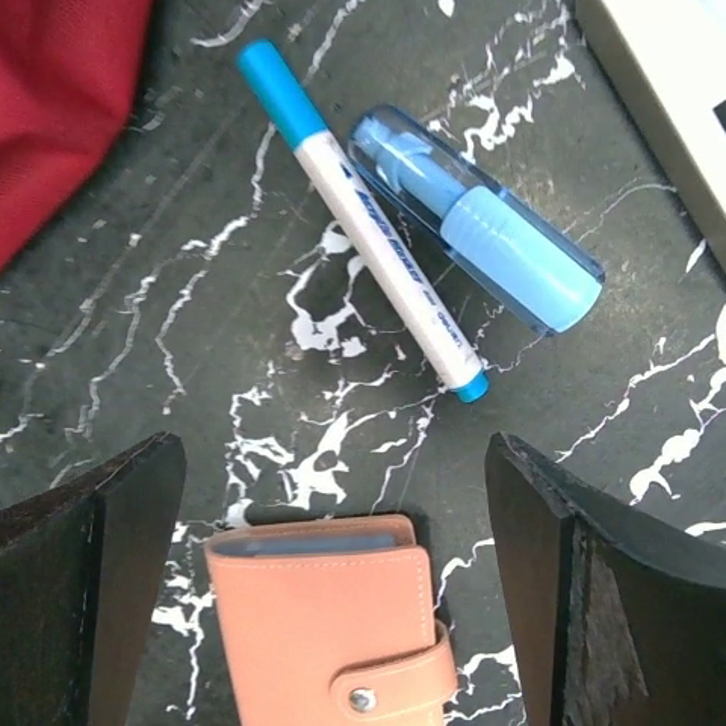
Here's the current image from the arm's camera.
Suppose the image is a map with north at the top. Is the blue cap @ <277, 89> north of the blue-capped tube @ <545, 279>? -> Yes.
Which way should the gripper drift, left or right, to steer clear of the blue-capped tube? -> Left.
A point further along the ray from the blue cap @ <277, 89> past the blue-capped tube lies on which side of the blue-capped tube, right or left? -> Right.
